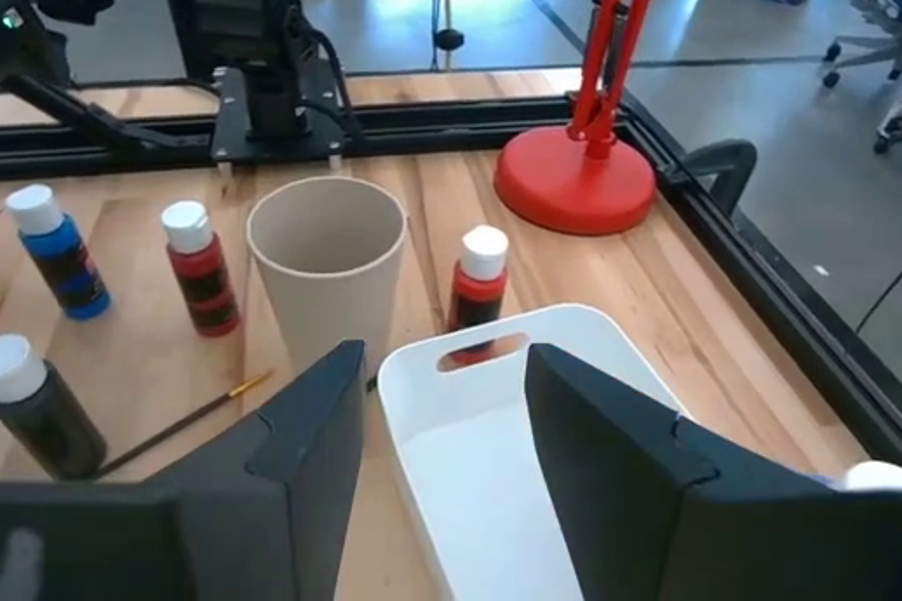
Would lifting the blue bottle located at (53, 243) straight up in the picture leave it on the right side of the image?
No.

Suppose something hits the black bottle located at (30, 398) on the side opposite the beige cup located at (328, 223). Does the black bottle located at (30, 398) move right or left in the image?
Right.

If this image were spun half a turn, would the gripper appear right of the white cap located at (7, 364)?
No.

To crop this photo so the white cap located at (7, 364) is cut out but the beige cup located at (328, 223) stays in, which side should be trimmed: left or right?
Left.

